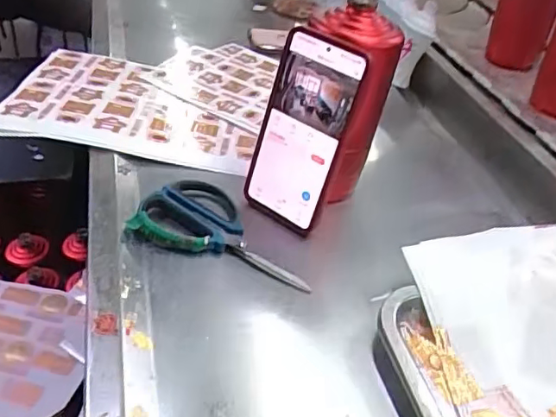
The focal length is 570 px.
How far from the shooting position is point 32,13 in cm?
155.8

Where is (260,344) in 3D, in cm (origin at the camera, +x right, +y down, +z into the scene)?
(-1.3, 9.8, 40.9)

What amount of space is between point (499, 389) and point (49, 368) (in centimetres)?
64.9

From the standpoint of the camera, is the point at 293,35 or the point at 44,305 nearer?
the point at 293,35

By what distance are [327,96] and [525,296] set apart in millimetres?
230

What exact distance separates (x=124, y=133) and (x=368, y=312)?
1.034 ft

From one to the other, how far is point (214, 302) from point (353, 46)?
0.239 metres

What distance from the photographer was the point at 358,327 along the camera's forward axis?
439 millimetres

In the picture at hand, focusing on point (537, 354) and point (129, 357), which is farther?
point (537, 354)

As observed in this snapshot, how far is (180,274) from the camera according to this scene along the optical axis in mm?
456

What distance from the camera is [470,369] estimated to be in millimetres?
413

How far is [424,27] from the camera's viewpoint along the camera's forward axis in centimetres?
81.4

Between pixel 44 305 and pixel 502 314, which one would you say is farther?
pixel 44 305

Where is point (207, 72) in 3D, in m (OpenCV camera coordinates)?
(-0.096, -0.186, 0.772)

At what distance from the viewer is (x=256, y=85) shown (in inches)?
30.06

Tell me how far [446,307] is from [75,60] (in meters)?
0.542

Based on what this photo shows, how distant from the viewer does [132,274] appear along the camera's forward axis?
1.455 feet

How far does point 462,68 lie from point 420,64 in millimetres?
66

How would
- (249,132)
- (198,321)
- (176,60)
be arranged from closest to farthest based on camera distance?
(198,321) → (249,132) → (176,60)

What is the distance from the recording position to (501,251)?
494 mm

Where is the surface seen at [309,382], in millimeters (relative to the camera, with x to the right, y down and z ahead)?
(22, 119, 391)

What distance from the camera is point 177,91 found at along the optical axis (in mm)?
702

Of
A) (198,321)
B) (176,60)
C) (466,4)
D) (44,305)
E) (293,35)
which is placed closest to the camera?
(198,321)
